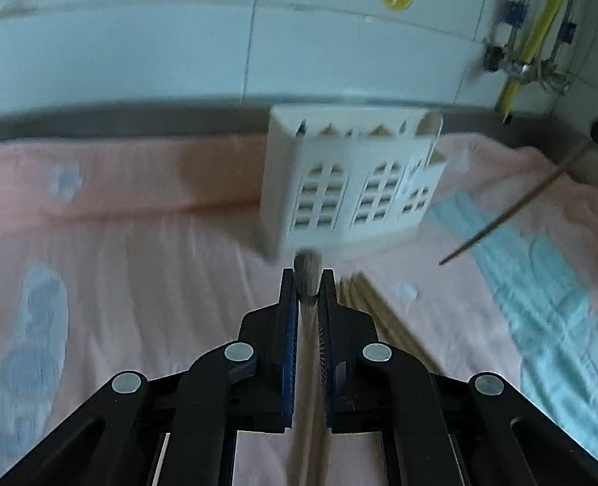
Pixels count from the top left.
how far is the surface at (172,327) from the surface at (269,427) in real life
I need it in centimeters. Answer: ~24.4 centimeters.
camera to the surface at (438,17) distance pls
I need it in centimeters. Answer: ~38.6 centimeters.
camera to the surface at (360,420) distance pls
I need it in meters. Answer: ~0.066 meters.
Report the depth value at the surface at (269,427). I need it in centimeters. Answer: ~6.7 centimeters.
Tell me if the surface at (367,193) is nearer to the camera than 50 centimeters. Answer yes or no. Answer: Yes.
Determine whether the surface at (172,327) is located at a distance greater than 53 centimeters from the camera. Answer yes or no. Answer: No.
